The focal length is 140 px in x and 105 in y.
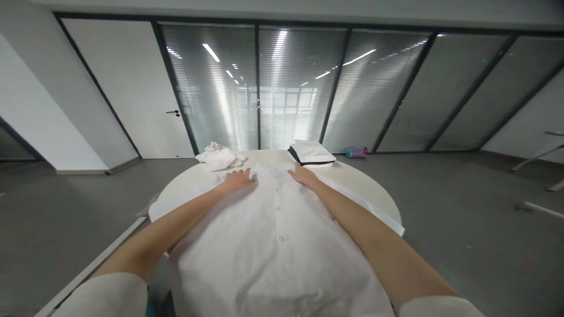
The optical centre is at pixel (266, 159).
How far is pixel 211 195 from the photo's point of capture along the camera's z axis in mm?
363

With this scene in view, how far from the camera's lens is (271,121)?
5.647 metres

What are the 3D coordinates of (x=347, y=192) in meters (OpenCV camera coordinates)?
(0.263, 0.143, 0.450)

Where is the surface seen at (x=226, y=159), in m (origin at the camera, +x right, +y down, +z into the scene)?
(-0.178, 0.004, 0.637)

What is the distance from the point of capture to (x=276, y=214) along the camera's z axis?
1.219 feet

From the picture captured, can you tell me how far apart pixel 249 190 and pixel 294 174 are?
0.179 m

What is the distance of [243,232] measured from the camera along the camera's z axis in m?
0.312

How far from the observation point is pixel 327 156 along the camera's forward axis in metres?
0.638

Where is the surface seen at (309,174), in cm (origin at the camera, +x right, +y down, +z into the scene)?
(14.9, 7.1, 47.3)

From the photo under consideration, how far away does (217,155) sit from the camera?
64.5 centimetres

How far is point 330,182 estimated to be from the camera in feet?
1.686

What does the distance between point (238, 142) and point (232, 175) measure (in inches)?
211.50

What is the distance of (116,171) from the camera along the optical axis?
2.314m

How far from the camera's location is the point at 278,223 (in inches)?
13.60
